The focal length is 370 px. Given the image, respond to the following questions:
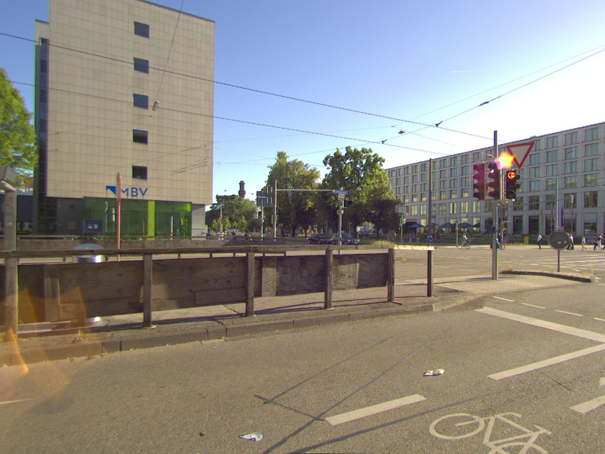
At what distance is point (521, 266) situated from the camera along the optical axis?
15073mm

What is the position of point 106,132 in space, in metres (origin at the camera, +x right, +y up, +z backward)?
(-18.00, 8.35, -35.61)

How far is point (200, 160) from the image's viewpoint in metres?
39.4

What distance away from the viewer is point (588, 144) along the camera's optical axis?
2818 inches

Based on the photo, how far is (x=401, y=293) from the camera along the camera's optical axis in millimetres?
7883

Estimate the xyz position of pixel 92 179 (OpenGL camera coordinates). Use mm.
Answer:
(-19037, 4113, -35165)

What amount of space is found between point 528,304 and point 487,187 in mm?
5130

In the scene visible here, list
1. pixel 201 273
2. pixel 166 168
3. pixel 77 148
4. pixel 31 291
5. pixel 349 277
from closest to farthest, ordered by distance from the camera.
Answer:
1. pixel 31 291
2. pixel 201 273
3. pixel 349 277
4. pixel 77 148
5. pixel 166 168

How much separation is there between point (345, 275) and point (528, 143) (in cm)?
740

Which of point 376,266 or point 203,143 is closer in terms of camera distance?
point 376,266

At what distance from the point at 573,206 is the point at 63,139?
86.5 meters

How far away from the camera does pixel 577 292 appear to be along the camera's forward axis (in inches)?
343

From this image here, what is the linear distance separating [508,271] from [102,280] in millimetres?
12257

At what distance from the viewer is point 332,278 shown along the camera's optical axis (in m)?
6.59

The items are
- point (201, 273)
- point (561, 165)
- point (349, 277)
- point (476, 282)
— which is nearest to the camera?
point (201, 273)

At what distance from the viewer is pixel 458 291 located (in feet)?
27.6

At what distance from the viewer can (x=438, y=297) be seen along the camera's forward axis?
24.3 feet

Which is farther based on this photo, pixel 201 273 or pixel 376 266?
pixel 376 266

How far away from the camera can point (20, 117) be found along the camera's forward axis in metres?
28.9

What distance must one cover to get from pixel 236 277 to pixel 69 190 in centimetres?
3488

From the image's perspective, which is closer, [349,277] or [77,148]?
[349,277]

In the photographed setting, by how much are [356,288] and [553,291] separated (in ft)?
16.2

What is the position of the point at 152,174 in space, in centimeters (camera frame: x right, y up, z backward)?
(-1458, 495, -3735)
